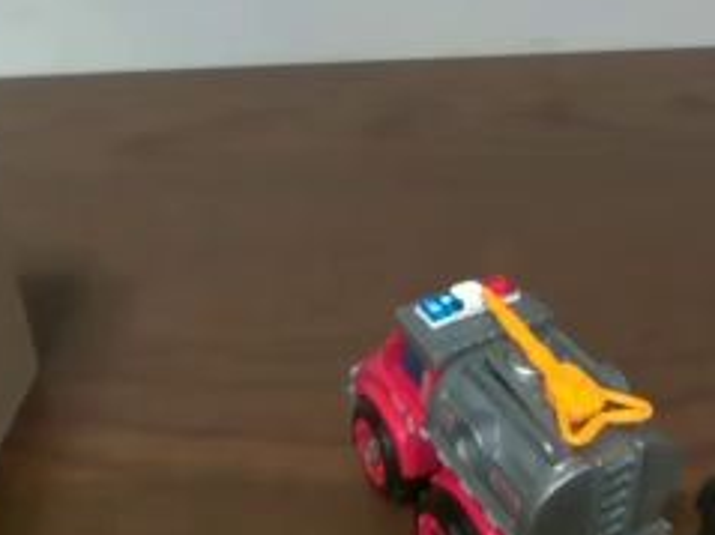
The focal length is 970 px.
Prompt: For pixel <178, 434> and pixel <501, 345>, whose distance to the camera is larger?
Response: pixel <178, 434>

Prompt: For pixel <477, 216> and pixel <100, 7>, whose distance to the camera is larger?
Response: pixel <100, 7>

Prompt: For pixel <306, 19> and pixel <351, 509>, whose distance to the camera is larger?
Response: pixel <306, 19>

